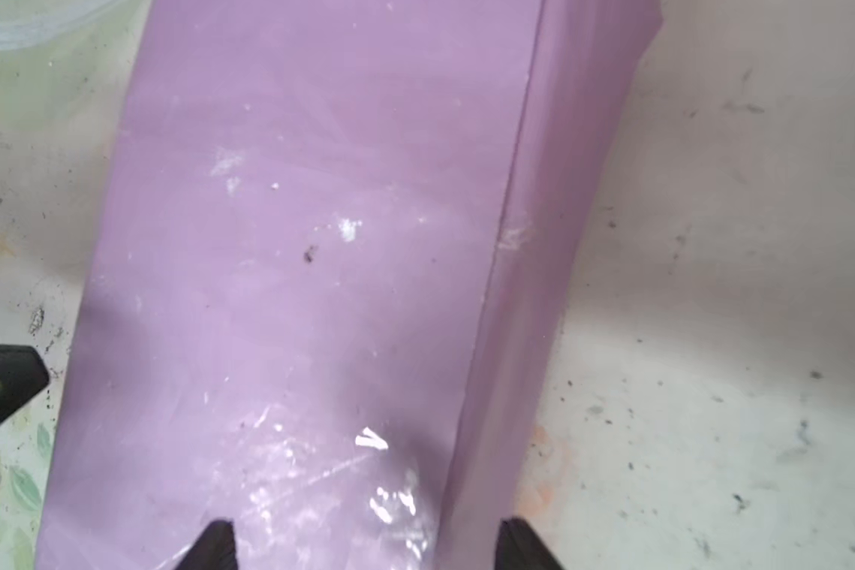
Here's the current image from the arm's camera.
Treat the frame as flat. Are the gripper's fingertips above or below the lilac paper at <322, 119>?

below

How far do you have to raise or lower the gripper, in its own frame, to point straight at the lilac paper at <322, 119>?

up by 6.0cm

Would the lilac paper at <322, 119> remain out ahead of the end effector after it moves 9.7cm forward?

no

